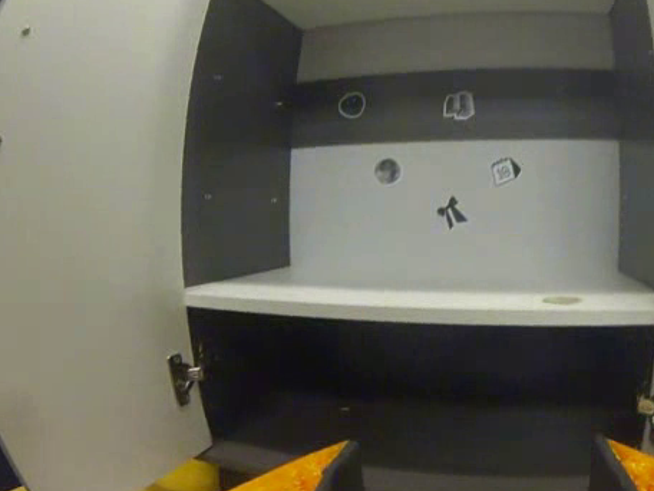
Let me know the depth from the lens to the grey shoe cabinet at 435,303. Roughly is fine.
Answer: 39 cm
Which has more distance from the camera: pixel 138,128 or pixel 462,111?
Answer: pixel 462,111
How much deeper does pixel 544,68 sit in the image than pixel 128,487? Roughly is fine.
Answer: 20 cm
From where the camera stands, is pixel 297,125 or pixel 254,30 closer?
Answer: pixel 254,30
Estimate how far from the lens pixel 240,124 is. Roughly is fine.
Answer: 57 cm
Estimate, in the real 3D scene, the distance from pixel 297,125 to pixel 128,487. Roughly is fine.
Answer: 60 cm
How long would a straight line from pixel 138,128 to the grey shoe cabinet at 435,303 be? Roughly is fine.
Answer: 33 cm
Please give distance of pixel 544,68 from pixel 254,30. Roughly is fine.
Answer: 41 cm
